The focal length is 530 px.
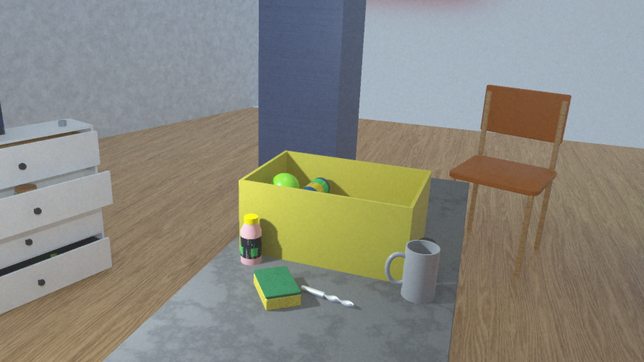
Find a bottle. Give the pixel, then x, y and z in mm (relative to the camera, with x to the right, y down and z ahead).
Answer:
(251, 240), at (-150, 127, 1126)

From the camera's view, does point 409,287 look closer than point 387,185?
Yes

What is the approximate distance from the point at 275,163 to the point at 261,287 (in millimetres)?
394

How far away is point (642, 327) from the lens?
88.01 inches

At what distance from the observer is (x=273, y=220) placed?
3.784ft

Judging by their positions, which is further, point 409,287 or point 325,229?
point 325,229

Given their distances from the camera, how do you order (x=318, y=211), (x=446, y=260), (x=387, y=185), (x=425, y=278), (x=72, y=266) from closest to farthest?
(x=425, y=278), (x=318, y=211), (x=446, y=260), (x=387, y=185), (x=72, y=266)

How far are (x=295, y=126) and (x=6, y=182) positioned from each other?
1.169 m

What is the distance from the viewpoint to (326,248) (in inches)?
44.51

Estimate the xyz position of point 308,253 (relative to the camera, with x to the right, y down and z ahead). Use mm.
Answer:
(-29, 158, 1150)

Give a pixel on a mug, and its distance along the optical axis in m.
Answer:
(417,271), 1.010 m

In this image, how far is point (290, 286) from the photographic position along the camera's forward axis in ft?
3.313

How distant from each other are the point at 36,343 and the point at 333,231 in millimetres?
1468

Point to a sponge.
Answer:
(277,288)

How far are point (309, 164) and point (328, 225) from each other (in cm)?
29.0

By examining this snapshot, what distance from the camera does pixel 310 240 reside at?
1.138 metres

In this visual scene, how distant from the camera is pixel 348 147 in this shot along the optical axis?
2.603 m

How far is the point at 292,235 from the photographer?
114.9 cm

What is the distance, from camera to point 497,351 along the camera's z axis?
80.40 inches

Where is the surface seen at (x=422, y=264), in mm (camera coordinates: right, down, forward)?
(189, 158, 1003)
